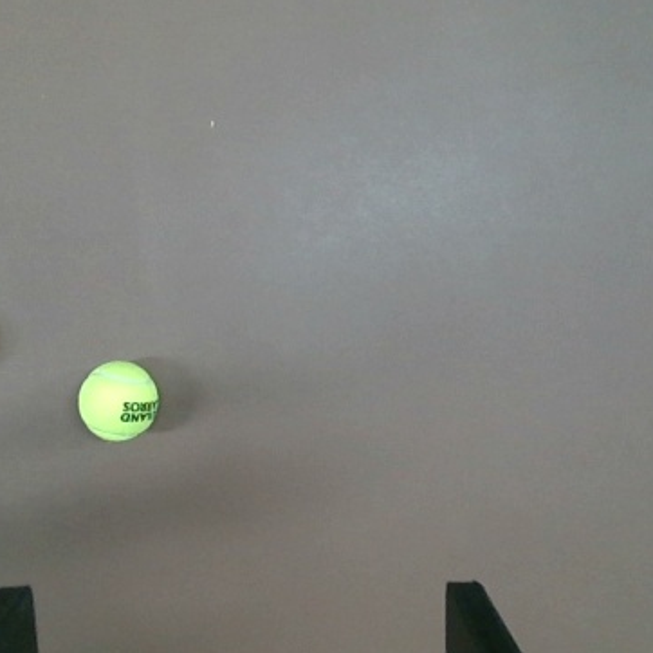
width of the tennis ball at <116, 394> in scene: 6.5cm
